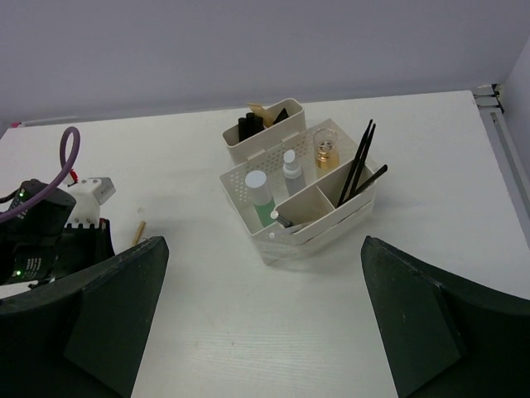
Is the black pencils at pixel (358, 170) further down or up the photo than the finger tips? In the photo, the black pencils at pixel (358, 170) appears further up.
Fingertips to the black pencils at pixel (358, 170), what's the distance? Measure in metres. Around 0.276 m to the black pencils at pixel (358, 170).
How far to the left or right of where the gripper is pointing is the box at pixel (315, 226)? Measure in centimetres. Roughly 6.0 cm right for the box at pixel (315, 226).
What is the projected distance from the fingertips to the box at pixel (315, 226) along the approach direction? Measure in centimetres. Estimated 14.2 cm.
